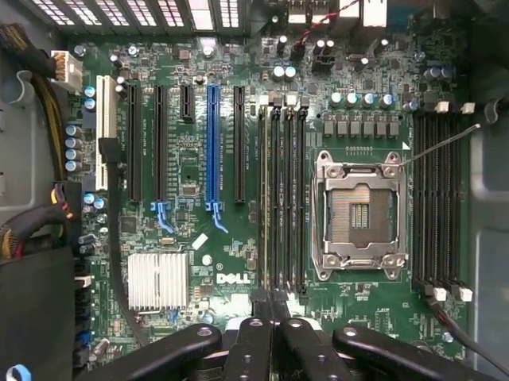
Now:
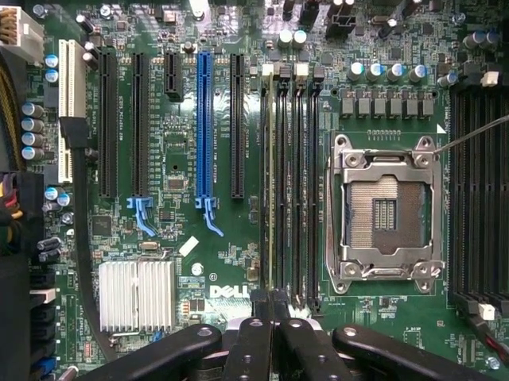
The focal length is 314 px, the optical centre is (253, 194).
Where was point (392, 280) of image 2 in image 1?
[365, 269]
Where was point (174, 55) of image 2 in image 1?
[188, 87]
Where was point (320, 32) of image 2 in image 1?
[307, 66]
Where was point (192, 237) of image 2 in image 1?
[203, 234]
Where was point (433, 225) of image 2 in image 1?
[399, 224]
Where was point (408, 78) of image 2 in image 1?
[379, 105]
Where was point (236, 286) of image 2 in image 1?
[238, 274]
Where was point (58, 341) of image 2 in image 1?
[93, 319]
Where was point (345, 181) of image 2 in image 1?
[327, 188]
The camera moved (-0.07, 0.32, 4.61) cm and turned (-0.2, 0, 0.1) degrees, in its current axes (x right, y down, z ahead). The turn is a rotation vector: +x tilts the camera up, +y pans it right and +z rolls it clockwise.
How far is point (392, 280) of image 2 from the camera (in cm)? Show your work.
Same point in image 1: (365, 269)
Lens distortion: small
Corrected for the turn = (365, 269) rotated by (0.2, 0, -0.1) degrees = (365, 268)
Parallax in x = 365 - 392 = -27 px
Pixels from centre = 365 - 253 = 112 px
Depth = (focal length × move right - pixels from centre × move ahead) / parallax = (314 × (-0.07) - 112 × 4.61) / (-27) = (-21.98 - 516.32) / (-27) = -538.3 / (-27) = 19.9 cm
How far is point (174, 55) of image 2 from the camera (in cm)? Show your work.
Same point in image 1: (188, 87)
Lens distortion: small
Corrected for the turn = (188, 87) rotated by (0.2, 0, -0.1) degrees = (188, 86)
Parallax in y = 86 - 55 = 31 px
Pixels from centre = 86 - 194 = -108 px
Depth = (focal length × move down - pixels from centre × move ahead) / parallax = (314 × 0.32 - (-108) × 4.61) / 31 = (100.48 - (-497.88)) / 31 = 598.36 / 31 = 19.3 cm
